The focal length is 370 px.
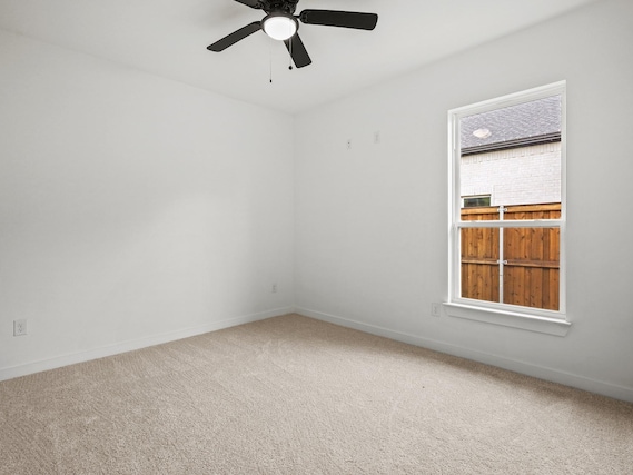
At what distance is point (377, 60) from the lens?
10.7 ft

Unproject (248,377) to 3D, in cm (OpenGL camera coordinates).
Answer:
(-50, -103, -273)

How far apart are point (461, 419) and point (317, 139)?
3289 millimetres

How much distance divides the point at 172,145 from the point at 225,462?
9.48 ft

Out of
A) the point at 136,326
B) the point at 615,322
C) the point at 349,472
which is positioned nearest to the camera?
the point at 349,472

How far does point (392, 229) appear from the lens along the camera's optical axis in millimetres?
3691

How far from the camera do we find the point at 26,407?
2.25 m

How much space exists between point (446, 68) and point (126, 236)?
3.20 metres

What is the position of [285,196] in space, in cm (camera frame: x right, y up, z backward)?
(-39, 52, -468)

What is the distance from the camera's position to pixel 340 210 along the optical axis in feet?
13.7

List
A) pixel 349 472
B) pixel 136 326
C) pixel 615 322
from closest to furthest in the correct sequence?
pixel 349 472 < pixel 615 322 < pixel 136 326

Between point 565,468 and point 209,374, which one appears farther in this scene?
point 209,374

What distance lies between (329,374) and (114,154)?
2617mm

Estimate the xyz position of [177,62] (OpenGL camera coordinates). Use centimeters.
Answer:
(-122, 154, -324)

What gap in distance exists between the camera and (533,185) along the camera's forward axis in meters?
2.93

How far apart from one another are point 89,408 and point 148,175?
2.04m

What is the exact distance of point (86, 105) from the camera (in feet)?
10.0

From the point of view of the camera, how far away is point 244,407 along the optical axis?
2.29m

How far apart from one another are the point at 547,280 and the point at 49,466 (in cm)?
412

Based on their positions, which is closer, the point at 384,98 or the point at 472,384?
the point at 472,384

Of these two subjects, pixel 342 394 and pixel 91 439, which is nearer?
pixel 91 439

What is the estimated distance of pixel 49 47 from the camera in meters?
2.87

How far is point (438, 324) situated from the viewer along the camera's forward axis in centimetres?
334
